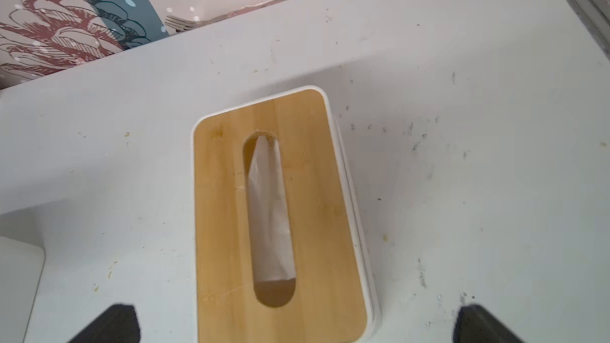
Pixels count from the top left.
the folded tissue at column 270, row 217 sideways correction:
left by 17 mm
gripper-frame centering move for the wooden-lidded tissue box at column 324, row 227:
right by 21 mm, down by 71 mm
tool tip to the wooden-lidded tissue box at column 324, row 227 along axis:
116 mm
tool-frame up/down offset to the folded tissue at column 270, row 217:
down by 79 mm
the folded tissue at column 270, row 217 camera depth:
252 mm
